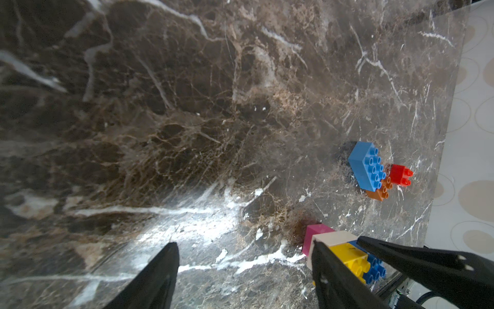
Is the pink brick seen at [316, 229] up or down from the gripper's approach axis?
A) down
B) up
A
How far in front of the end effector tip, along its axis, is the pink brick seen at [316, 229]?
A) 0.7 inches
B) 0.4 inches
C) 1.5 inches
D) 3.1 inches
D
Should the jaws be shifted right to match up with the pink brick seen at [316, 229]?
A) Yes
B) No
A
